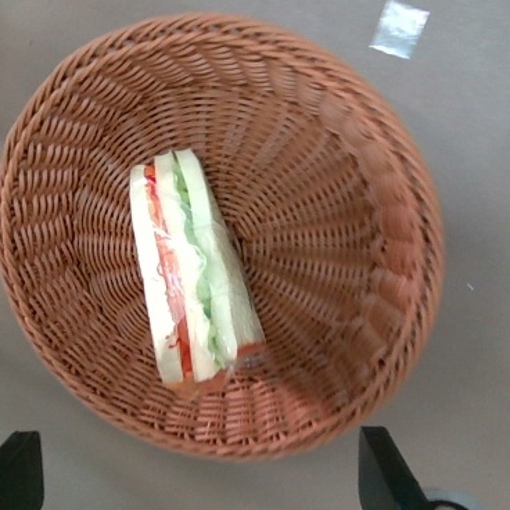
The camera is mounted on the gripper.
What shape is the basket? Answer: The basket is round.
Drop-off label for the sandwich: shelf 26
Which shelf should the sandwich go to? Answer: Shelf 26
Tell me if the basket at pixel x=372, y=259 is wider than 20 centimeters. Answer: Yes.
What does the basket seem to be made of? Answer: Woven wicker or rattan
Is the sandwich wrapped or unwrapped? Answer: The sandwich appears to be wrapped in clear plastic.
